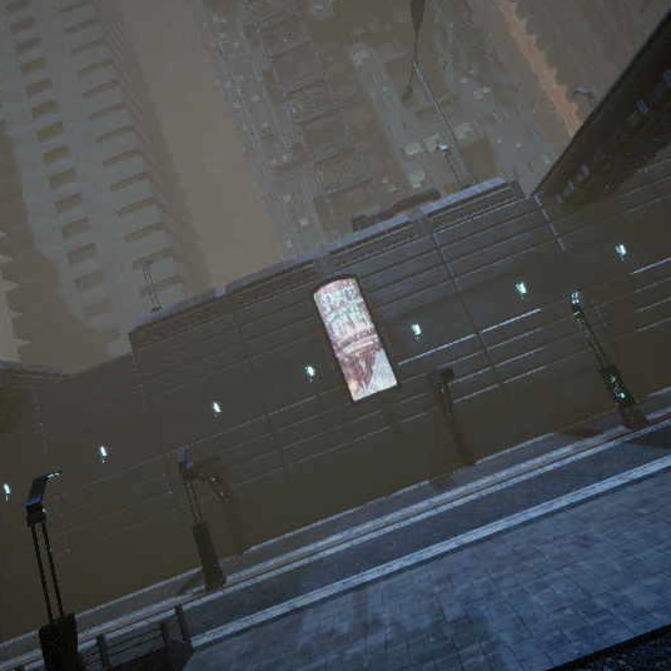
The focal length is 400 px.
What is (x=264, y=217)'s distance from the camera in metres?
73.8

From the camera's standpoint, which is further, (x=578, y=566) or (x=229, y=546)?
(x=229, y=546)

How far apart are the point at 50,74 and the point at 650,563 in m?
61.8

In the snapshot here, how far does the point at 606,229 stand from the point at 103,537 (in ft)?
102

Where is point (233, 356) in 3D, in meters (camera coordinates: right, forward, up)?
(-5.61, 22.00, -1.12)

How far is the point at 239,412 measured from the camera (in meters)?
21.7

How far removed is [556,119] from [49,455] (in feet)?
260

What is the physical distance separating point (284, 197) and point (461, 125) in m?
18.6

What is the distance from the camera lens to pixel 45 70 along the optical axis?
145 feet

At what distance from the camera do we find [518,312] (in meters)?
21.4

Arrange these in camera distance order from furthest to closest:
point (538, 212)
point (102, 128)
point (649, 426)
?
1. point (102, 128)
2. point (538, 212)
3. point (649, 426)

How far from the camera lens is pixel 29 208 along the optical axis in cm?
4112

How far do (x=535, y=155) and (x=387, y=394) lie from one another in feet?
101

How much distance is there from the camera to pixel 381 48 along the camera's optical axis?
136 feet

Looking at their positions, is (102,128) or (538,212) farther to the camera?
(102,128)

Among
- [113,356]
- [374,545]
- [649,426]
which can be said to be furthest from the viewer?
[113,356]

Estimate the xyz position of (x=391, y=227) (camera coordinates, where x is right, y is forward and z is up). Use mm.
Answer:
(3210, 23057, 6251)

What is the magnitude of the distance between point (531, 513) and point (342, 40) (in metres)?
47.4

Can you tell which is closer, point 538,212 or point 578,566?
point 578,566

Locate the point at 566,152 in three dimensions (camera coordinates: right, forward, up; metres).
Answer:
(10.95, 18.99, 8.70)

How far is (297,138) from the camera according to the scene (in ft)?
126

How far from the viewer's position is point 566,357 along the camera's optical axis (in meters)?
20.7

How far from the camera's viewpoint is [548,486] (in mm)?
12912
